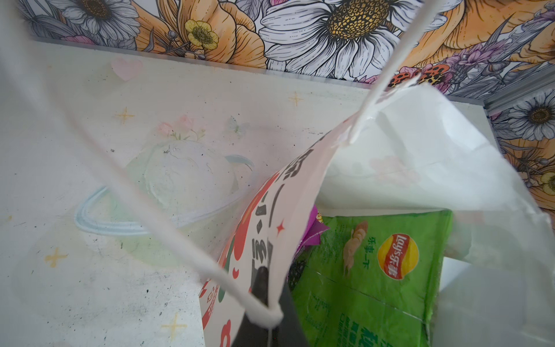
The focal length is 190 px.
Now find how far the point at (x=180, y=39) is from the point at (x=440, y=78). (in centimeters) 63.7 centimeters or so.
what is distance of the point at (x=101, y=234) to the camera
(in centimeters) Around 28.7 centimeters.
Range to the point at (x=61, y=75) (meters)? I'd estimate 0.338 meters.
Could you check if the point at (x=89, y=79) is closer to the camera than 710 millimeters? yes
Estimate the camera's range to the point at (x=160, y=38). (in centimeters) 37.9 centimeters, roughly.
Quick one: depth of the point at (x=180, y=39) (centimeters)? 38.2 centimeters from the camera.
